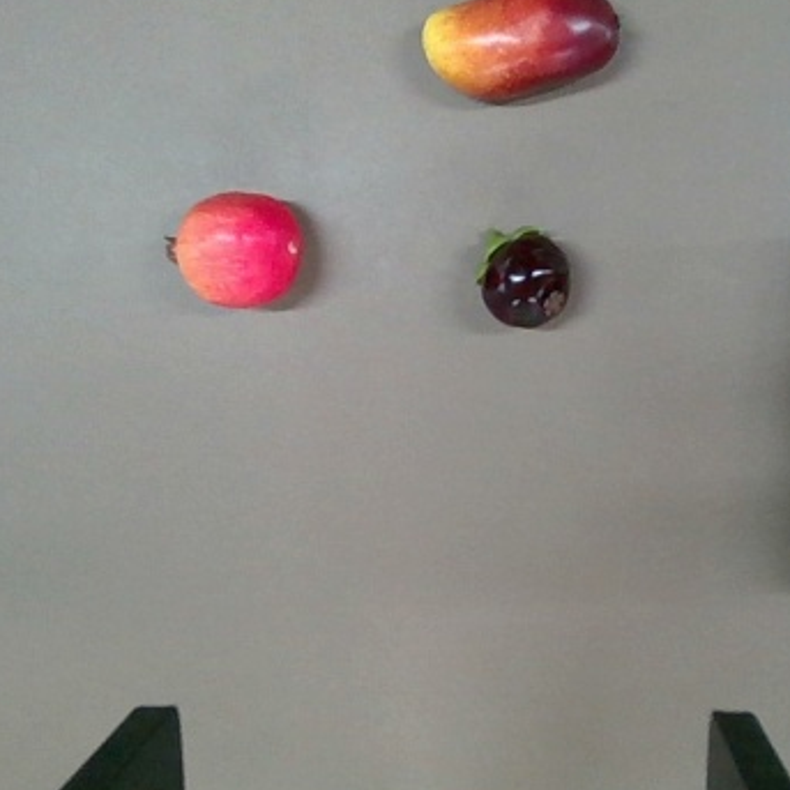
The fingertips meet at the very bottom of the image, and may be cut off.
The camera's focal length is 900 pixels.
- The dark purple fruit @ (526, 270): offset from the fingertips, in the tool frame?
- right by 26 mm; up by 121 mm; forward by 414 mm
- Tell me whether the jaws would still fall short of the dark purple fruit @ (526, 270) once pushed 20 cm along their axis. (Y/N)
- Y
